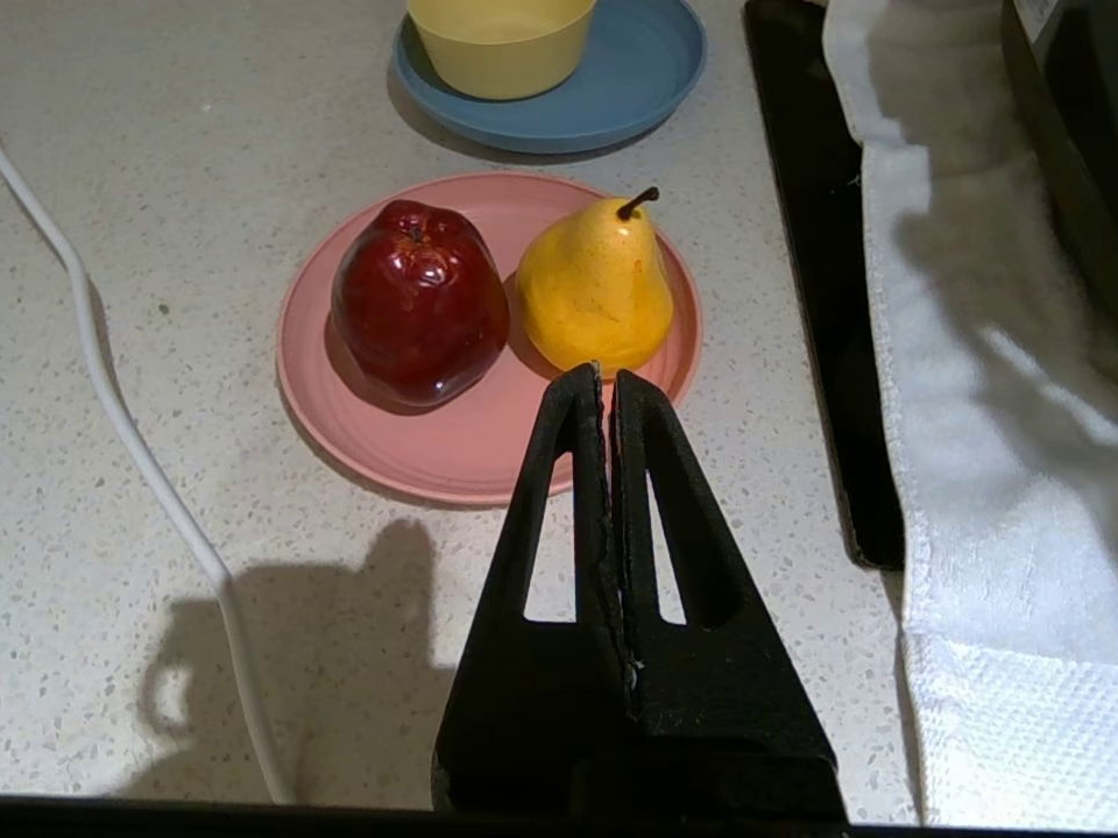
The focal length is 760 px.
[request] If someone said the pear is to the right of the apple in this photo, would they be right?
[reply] yes
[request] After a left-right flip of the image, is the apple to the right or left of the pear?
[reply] right
